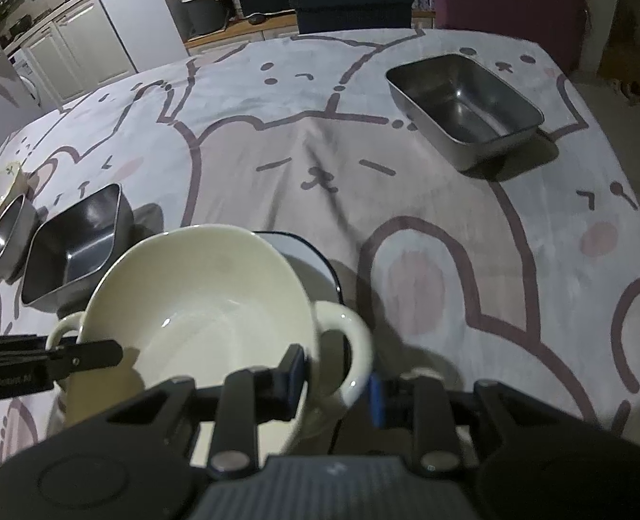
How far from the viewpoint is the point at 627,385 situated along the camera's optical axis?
169mm

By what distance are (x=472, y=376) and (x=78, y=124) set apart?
0.693 metres

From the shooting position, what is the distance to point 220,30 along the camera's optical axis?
1.787 metres

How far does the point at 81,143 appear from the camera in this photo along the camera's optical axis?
457mm

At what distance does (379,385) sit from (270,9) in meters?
2.227

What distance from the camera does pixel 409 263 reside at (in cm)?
25.1

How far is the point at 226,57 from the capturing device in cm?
48.1

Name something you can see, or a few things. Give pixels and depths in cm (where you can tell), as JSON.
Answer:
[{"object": "rectangular steel tray", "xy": [464, 106], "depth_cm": 33.3}, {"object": "plate", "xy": [309, 259], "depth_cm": 20.5}, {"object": "cartoon-print cloth", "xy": [431, 202], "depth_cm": 27.6}, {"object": "round steel bowl", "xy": [5, 235]}]

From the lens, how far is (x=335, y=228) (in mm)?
276

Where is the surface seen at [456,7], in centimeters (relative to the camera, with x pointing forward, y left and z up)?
(125.7, -61.4, 119.1)

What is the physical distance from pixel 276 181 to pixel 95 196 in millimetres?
186

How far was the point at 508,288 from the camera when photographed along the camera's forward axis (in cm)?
22.7

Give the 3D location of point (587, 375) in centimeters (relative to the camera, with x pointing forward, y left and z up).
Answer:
(18.2, -18.3, -7.7)

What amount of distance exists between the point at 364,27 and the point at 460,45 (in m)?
0.709

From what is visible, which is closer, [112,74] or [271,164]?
[271,164]

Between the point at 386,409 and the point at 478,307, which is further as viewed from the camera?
the point at 478,307

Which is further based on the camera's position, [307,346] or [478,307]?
[478,307]

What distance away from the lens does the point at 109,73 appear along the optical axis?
198.3cm
